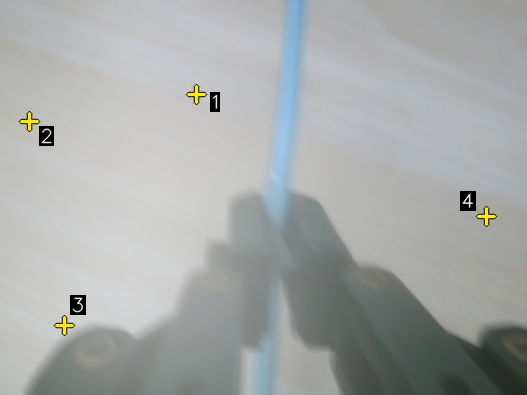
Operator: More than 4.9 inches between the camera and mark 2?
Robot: Yes
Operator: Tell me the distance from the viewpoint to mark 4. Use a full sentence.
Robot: The distance between the lens and mark 4 is 6.2 inches.
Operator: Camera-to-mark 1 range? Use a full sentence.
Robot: In camera coordinates, mark 1 has a depth of 6.4 inches.
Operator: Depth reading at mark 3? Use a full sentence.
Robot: Mark 3 lies at roughly 6.8 inches from the camera.
